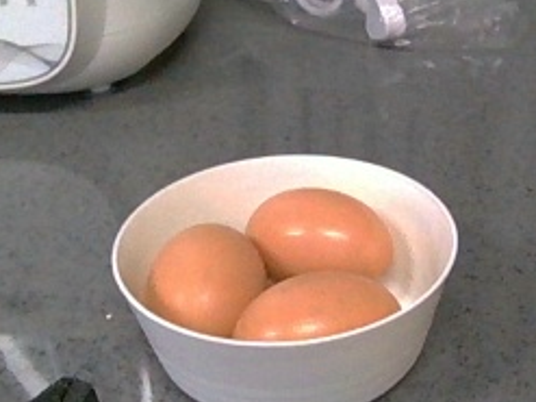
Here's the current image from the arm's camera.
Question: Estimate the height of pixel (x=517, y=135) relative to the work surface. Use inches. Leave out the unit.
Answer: 0.0

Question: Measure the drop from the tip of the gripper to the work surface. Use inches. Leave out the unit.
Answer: 5.4

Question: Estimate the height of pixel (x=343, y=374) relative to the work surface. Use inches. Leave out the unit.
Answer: 1.1

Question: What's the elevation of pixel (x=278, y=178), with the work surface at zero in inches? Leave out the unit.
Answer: 1.7

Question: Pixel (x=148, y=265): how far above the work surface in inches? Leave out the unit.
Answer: 1.4

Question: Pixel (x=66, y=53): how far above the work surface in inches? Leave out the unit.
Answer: 1.7

